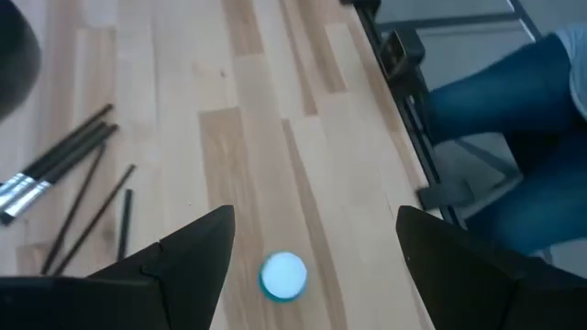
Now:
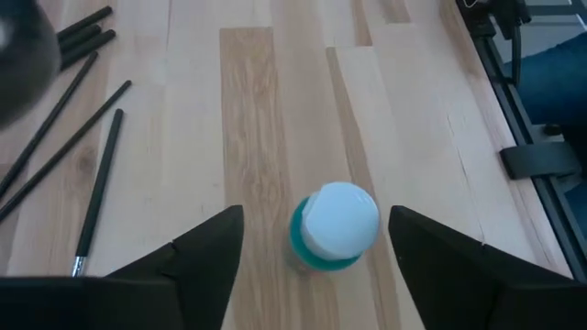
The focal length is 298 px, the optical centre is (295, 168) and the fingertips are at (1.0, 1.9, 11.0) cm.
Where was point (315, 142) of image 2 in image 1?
[277, 198]
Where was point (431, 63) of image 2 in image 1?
[363, 124]
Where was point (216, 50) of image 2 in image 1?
[197, 131]
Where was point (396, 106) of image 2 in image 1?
[338, 163]
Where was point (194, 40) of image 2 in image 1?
[179, 124]
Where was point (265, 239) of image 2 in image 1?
[247, 277]
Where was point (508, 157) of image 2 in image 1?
[421, 195]
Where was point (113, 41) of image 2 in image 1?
[116, 132]
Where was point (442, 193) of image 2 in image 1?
[374, 229]
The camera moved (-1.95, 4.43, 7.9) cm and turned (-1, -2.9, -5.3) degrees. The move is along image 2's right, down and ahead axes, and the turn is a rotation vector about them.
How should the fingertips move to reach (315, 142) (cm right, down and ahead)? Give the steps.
Match in image 1: (277, 198)
Lens distortion: small
Corrected for the turn = (277, 198) rotated by (1, 2.9, 5.3) degrees = (290, 192)
Parallax in y = 192 - 142 = 50 px
Pixels from centre = 192 - 168 = 24 px
Depth = (focal length × move down - pixels from centre × move ahead) / parallax = (298 × 4.43 - 24 × 7.9) / 50 = (1320.14 - 189.6) / 50 = 1130.54 / 50 = 22.6 cm
Right of the camera = (x - centre x) × depth / focal length = (315 - 295) × 22.6 / 298 = 1.5 cm
Down from the camera = (y - centre y) × depth / focal length = (142 - 168) × 22.6 / 298 = -2.0 cm
From the fingertips = (right, down, depth) - fingertips = (1.5, -2.0, 22.6) - (1.0, 1.9, 11.0) = (0.5, -3.9, 11.6) cm
Between the fingers? no
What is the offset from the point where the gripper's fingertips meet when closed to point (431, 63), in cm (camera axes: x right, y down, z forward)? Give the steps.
Match in image 1: (363, 124)
Lens distortion: small
Corrected for the turn = (363, 124) rotated by (1, 2.9, 5.3) degrees = (383, 125)
Parallax in y = 125 - 63 = 62 px
Pixels from centre = 125 - 168 = -43 px
Depth = (focal length × move down - pixels from centre × move ahead) / parallax = (298 × 4.43 - (-43) × 7.9) / 62 = (1320.14 - (-339.7)) / 62 = 1659.84 / 62 = 26.8 cm
Right of the camera ≈ 12.4 cm
Down from the camera ≈ -9.5 cm
From the fingertips = (right, down, depth) - fingertips = (12.4, -9.5, 26.8) - (1.0, 1.9, 11.0) = (11.4, -11.4, 15.8) cm
Between the fingers? no
